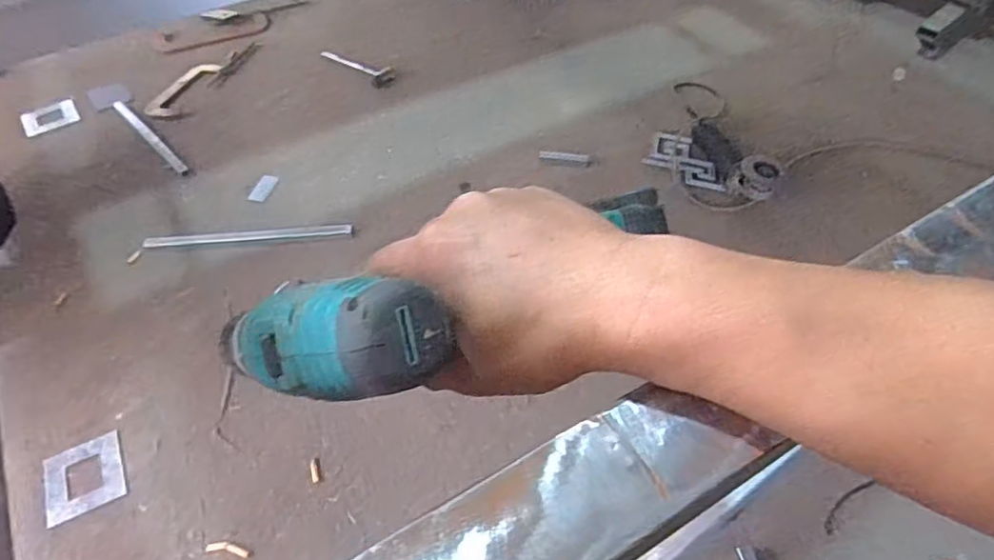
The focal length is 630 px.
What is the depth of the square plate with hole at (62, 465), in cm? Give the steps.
Edges: (116, 431), (48, 528)
Real size ≈ 18.4 cm
Apparent size = √((116 − 48)² + (528 − 431)²) = 118 px
Depth = focal length × real size / apparent size = 630 × 18.4 / 118 = 98.2 cm
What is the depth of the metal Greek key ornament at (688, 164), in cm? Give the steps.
Edges: (648, 152), (726, 191)
Real size ≈ 19.2 cm
Apparent size = √((726 − 648)² + (191 − 152)²) = 87 px
Depth = focal length × real size / apparent size = 630 × 19.2 / 87 = 139.0 cm
